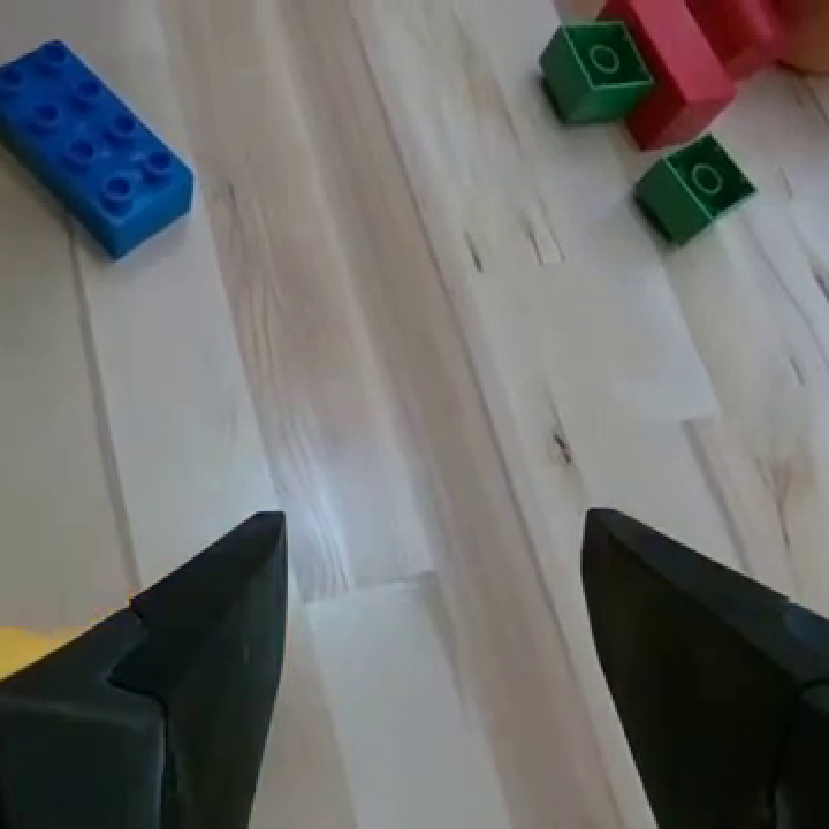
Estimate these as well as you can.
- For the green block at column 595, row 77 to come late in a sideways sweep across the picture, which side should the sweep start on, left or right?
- left
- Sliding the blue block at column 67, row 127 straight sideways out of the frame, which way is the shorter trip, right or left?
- left
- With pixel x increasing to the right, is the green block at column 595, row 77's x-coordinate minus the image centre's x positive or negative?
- positive
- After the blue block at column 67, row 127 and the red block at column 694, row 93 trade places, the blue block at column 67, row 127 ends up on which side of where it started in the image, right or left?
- right
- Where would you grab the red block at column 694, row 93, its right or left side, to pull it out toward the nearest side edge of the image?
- right
